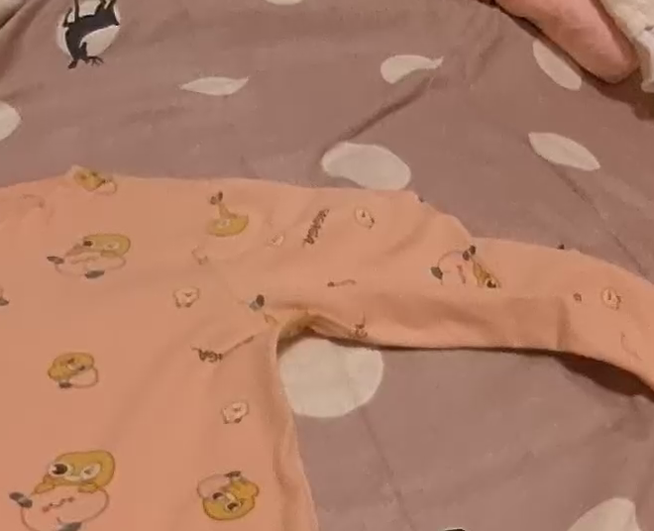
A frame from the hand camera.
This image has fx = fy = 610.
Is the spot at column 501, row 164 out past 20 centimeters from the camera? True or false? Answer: true
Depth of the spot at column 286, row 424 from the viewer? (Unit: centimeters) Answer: 25.6
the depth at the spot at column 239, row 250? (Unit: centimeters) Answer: 35.2
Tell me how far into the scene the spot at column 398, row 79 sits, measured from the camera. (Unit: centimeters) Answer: 53.9
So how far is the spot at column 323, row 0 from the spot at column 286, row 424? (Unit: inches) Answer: 18.4
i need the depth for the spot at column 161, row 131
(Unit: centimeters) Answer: 44.3
